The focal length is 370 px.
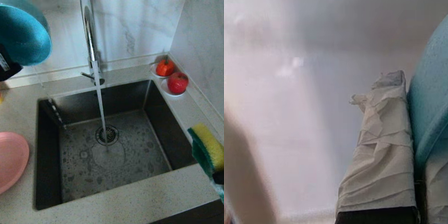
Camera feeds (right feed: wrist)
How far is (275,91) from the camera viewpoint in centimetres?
43.7

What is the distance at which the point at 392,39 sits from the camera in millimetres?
404

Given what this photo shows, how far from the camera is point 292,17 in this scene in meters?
0.39

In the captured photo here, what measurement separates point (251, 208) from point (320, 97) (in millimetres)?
195

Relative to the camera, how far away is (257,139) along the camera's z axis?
0.47 meters

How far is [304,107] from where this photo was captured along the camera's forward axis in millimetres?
447

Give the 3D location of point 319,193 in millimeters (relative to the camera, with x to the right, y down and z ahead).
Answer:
(-21, 113, 511)

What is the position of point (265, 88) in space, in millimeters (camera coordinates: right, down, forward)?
(-81, -28, 433)

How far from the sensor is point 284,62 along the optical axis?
416 mm

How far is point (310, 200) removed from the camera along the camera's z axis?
0.52 meters

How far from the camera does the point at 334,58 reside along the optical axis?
1.361 feet

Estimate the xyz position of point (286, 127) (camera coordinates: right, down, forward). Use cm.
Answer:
(-6.0, 1.9, 46.0)

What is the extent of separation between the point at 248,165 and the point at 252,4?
8.28 inches

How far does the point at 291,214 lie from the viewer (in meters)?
0.52

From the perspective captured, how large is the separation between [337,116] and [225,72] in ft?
0.46
